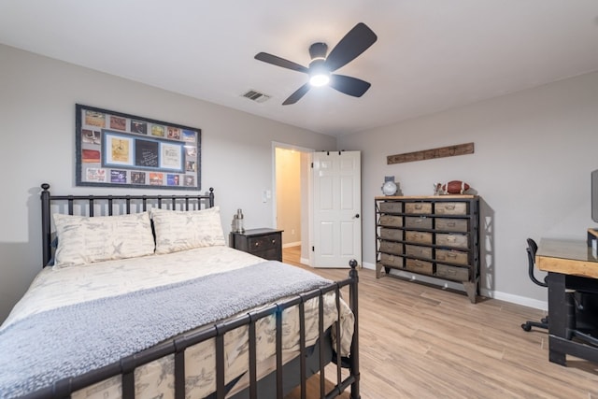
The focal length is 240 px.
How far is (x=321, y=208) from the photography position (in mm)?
4473

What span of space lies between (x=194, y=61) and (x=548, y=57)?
126 inches

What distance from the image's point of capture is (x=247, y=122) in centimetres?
353

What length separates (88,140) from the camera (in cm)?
231

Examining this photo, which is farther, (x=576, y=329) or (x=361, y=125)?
(x=361, y=125)

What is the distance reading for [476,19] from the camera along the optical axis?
68.0 inches

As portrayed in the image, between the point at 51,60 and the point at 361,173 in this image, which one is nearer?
the point at 51,60

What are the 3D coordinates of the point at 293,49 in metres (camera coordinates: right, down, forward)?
(-0.04, -1.26, 2.06)

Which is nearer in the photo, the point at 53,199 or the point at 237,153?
the point at 53,199

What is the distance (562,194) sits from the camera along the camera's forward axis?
2.63 metres

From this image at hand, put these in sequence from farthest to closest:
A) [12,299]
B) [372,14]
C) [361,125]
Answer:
[361,125] > [12,299] > [372,14]

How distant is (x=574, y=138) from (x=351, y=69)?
2.47m

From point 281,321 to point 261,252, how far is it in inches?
79.0

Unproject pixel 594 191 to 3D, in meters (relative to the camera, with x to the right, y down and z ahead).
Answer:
(2.76, -0.08, 2.29)

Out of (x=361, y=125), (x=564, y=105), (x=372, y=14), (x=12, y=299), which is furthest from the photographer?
(x=361, y=125)

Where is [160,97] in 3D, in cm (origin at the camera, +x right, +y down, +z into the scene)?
(-157, -115, 277)

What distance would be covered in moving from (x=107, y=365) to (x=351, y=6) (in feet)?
7.07

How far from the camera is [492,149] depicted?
10.1 feet

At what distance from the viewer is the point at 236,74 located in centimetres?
247

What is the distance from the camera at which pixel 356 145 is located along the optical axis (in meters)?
4.58

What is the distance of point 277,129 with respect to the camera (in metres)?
3.91

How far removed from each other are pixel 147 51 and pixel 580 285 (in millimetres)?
4095

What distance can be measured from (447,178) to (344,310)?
2.88m
